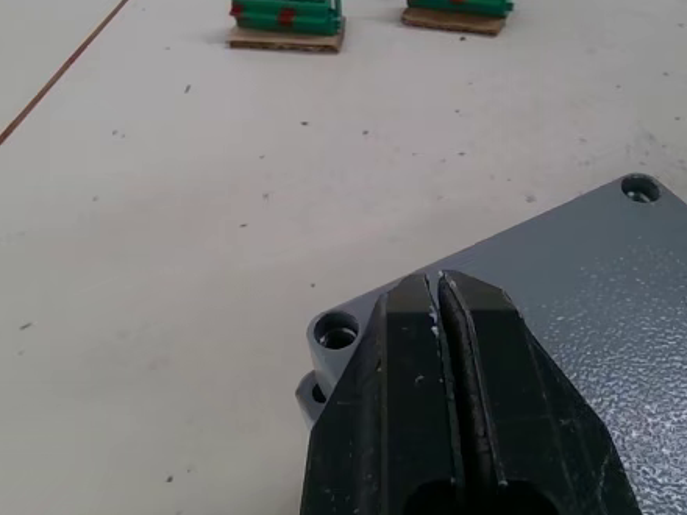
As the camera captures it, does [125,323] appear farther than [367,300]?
Yes

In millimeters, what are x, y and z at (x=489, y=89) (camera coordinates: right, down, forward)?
(56, -65, 233)

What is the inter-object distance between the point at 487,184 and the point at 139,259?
112mm

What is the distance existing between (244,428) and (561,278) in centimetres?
8.6

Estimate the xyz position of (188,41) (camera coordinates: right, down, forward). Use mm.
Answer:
(-67, -94, 267)

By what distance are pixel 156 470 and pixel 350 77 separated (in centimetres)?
16.2

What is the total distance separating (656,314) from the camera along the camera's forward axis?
0.106 meters

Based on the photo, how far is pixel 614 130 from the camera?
214 mm

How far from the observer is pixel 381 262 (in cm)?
18.2

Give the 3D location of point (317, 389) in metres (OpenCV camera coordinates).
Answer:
(-0.005, 0.025, 0.120)

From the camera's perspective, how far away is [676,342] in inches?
4.01

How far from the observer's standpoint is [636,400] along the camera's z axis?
0.096 meters

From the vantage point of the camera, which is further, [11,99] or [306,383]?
[11,99]

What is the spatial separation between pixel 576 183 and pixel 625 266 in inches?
3.62

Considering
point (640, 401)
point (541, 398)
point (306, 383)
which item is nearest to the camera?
point (541, 398)

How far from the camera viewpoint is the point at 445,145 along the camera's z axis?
21.4cm

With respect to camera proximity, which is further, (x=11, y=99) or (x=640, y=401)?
(x=11, y=99)

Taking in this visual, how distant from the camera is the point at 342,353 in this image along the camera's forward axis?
4.03 inches

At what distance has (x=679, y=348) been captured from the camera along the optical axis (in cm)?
10.1

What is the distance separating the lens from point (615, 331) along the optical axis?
10.4cm

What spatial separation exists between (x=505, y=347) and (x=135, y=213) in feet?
0.516

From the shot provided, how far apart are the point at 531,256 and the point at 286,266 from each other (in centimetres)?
8.6

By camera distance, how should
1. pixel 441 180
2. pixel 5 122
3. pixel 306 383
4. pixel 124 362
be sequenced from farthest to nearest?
pixel 5 122, pixel 441 180, pixel 124 362, pixel 306 383
